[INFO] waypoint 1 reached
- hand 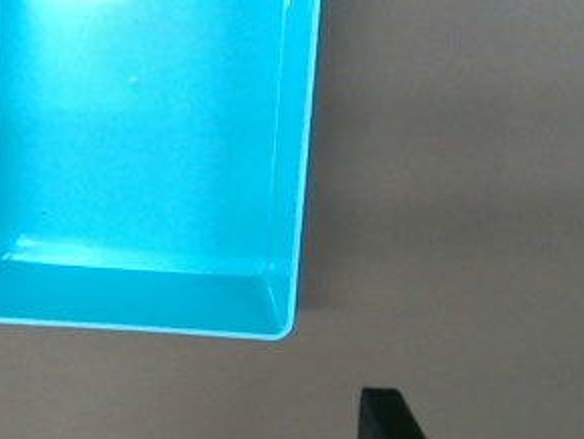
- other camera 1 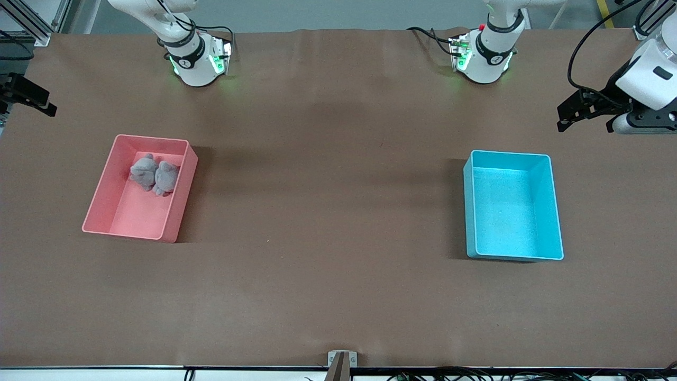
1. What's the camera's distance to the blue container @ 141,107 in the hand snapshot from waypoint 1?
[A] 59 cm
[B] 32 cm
[A] 59 cm
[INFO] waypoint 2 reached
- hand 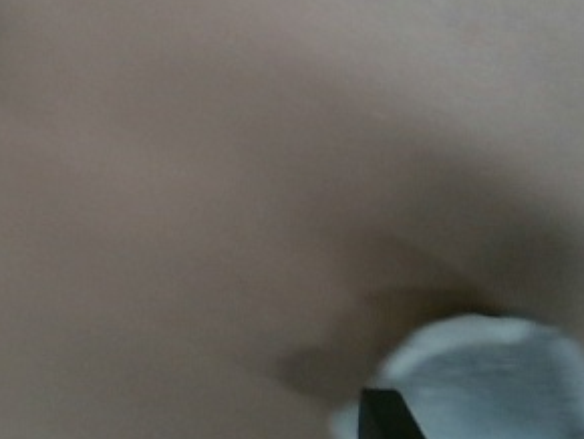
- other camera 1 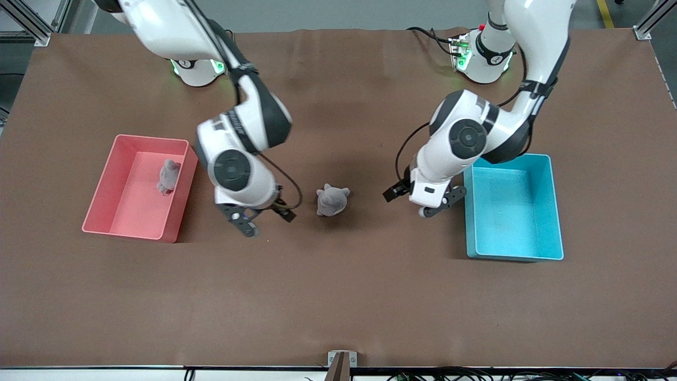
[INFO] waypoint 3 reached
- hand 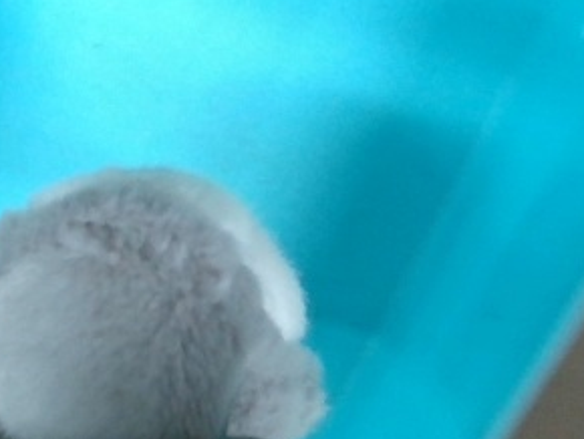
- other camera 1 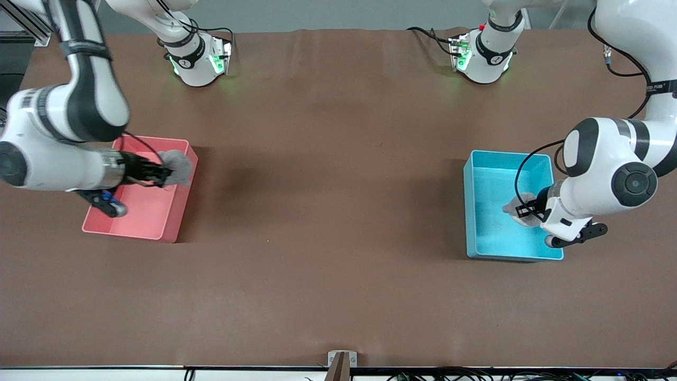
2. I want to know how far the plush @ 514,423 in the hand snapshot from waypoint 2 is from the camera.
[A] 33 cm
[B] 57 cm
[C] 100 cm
[A] 33 cm
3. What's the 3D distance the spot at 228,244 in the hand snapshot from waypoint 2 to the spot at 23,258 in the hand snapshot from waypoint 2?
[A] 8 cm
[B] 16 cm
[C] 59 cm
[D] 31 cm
[A] 8 cm
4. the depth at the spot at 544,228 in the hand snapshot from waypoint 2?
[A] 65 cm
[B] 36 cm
[B] 36 cm
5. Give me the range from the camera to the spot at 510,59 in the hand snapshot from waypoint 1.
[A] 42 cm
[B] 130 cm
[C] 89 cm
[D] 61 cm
[D] 61 cm
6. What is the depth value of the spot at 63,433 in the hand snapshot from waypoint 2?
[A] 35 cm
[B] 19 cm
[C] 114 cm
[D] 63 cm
[A] 35 cm
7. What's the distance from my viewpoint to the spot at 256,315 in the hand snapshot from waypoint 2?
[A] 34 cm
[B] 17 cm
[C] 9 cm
[A] 34 cm
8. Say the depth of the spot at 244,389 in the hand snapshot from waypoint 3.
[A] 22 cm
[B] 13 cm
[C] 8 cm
[B] 13 cm
